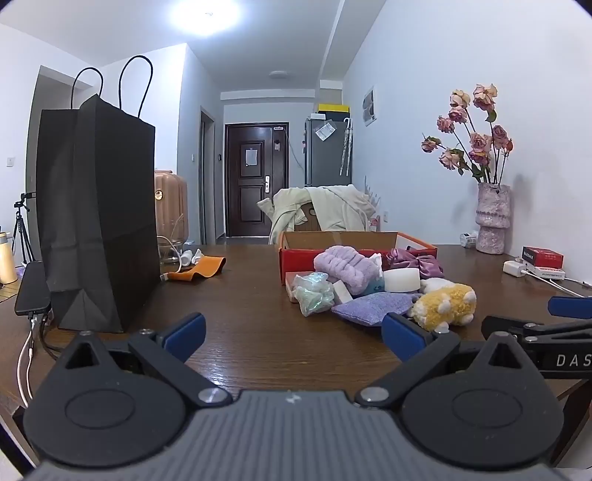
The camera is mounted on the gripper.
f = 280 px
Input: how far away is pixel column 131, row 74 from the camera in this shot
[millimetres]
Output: About 2381mm
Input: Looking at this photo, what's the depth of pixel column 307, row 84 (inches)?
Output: About 155.1in
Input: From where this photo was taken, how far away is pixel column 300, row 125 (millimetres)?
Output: About 4625mm
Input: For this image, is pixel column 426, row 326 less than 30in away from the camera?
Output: Yes
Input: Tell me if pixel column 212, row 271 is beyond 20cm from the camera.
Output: Yes
